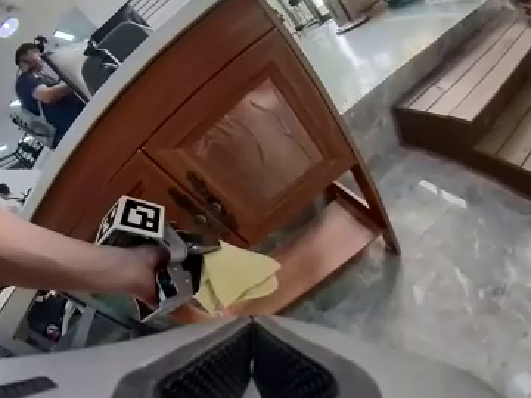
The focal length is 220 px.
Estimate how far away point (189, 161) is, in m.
0.345
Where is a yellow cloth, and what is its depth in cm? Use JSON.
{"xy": [236, 276], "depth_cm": 39.0}
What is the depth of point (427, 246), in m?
0.556
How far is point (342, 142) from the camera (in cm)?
38.4
